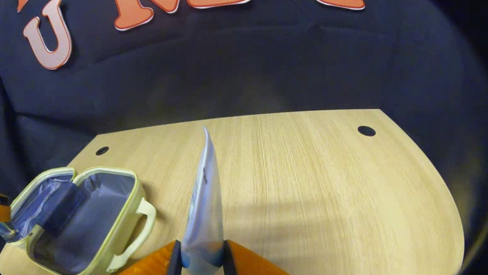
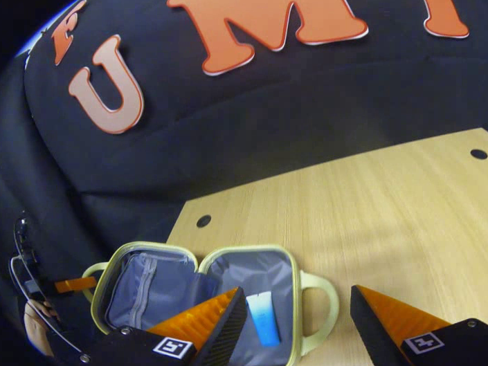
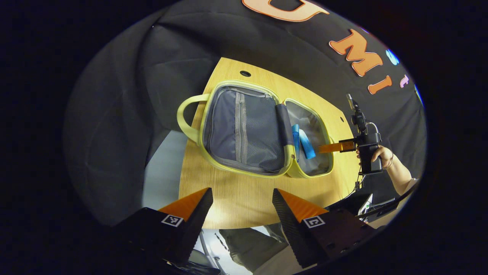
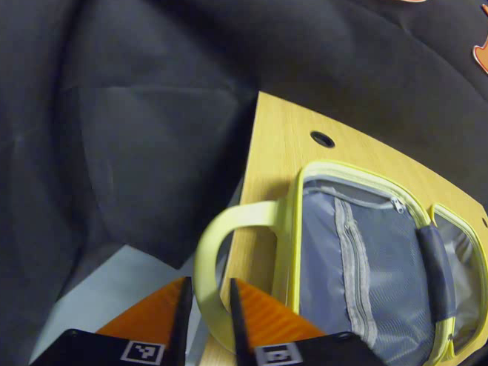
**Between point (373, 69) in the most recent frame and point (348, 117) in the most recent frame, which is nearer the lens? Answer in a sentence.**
From the camera's viewpoint, the closer of point (348, 117) in the most recent frame and point (373, 69) in the most recent frame is point (373, 69) in the most recent frame.

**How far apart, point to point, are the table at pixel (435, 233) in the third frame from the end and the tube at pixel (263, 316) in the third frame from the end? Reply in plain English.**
Straight-line distance, the table at pixel (435, 233) in the third frame from the end to the tube at pixel (263, 316) in the third frame from the end: 0.37 m.

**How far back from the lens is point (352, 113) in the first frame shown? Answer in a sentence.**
Relative to the camera, point (352, 113) in the first frame shown sits at a depth of 0.57 m.

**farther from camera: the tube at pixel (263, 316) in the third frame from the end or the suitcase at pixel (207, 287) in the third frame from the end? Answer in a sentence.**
For the tube at pixel (263, 316) in the third frame from the end versus the suitcase at pixel (207, 287) in the third frame from the end, the deeper object is the suitcase.

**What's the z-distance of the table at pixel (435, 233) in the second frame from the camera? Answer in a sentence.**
Relative to the camera, the table at pixel (435, 233) in the second frame sits at a depth of 0.29 m.

